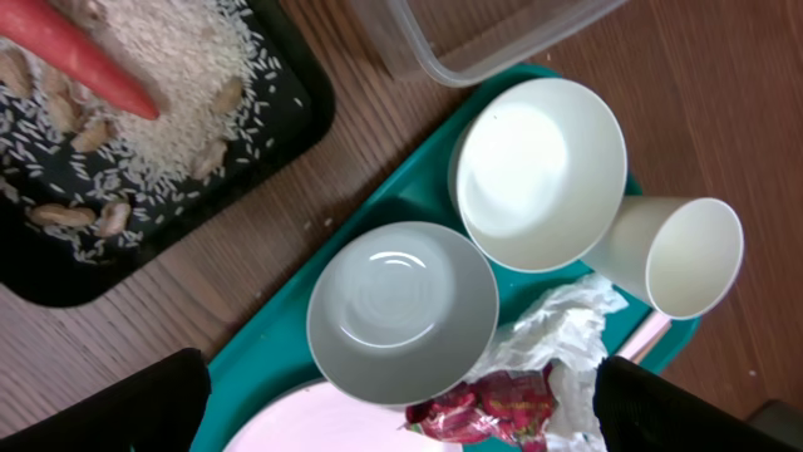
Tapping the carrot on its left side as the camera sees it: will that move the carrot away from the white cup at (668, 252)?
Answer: no
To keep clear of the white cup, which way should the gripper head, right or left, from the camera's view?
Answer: left
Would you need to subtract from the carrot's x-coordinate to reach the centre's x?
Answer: no
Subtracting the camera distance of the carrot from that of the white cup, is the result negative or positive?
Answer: positive
